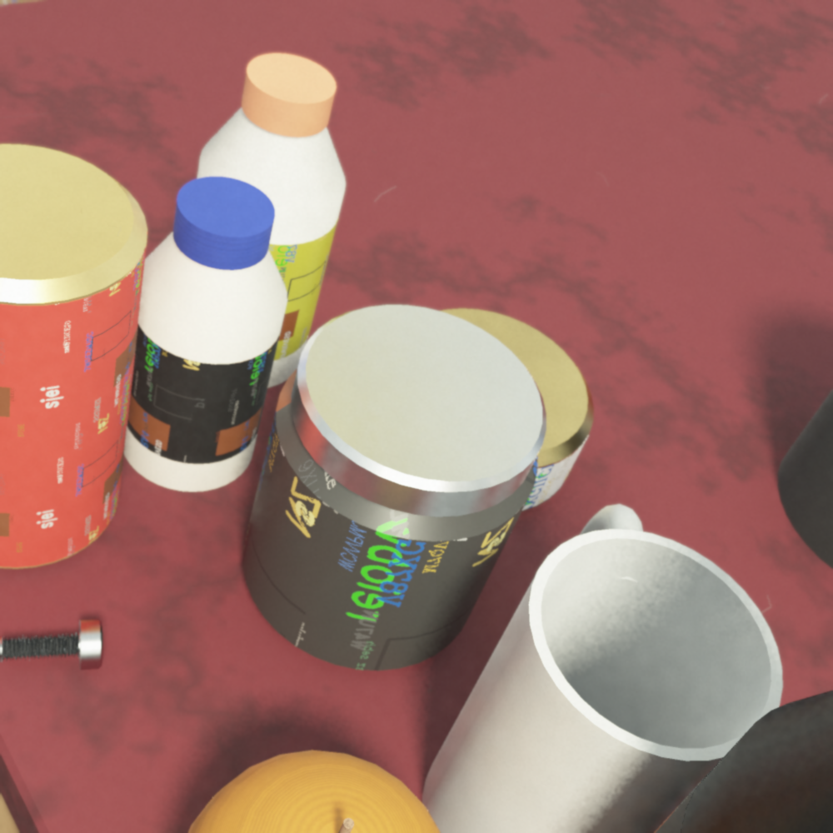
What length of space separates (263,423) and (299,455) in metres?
0.115

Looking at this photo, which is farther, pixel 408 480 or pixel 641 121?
pixel 641 121

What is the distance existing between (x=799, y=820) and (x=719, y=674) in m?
0.109

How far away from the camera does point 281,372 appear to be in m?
0.456

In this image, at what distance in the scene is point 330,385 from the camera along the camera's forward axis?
33.0cm

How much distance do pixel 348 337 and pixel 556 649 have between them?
11.1 centimetres

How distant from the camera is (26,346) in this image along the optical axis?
11.85 inches

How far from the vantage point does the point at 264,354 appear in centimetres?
37.9

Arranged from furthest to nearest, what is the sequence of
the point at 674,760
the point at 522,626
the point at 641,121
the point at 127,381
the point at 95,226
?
the point at 641,121 → the point at 127,381 → the point at 95,226 → the point at 522,626 → the point at 674,760

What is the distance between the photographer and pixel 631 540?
306 millimetres

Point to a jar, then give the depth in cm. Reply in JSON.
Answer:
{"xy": [391, 485], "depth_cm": 31.5}

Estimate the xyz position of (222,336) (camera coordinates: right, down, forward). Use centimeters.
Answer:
(-6.0, -2.5, 36.1)

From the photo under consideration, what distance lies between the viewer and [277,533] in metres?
0.351

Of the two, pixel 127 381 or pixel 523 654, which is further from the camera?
pixel 127 381

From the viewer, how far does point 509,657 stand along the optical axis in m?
0.290

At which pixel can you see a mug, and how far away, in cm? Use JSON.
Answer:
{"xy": [629, 664], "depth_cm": 34.1}

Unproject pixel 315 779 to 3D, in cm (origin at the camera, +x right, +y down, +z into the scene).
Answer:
(-2.5, 8.9, 28.3)

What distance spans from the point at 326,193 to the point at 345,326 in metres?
0.074

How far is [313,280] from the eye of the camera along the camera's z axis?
42.9cm
